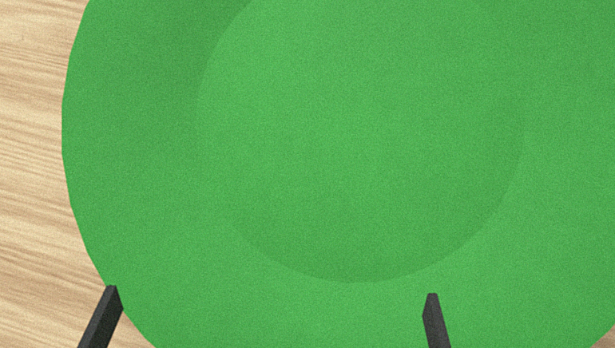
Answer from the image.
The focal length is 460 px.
Prompt: What's the depth to the plate seen at 367,168, in mm?
Response: 187 millimeters

Prompt: Looking at this photo, what's the depth of pixel 356,195, in mm?
Response: 187 millimeters

Prompt: Depth to pixel 347,194, please. (in mm)
Response: 188 millimeters

Prompt: What distance is pixel 94,43 from the camera at, in mm?
Response: 194 millimeters

Prompt: How far does pixel 221,295 lie from the point of view of this shot, in mm?
Response: 184 millimeters

Prompt: Estimate the camera's range to pixel 440,144. (in mm)
Response: 184 millimeters

